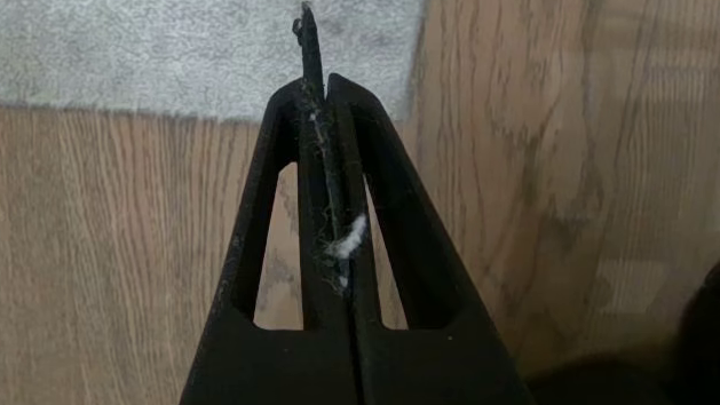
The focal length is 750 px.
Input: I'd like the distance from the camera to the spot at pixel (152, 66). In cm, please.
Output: 44.0 centimeters or so.
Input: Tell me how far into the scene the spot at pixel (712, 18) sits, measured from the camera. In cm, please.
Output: The spot at pixel (712, 18) sits about 48.2 centimeters away.
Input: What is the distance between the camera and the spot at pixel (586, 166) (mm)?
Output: Roughly 524 millimeters.
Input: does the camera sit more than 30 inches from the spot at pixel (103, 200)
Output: nope
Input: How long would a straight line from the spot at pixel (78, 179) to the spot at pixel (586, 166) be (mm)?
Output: Just about 346 millimeters.
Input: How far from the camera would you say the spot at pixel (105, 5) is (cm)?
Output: About 42.4 centimeters from the camera.
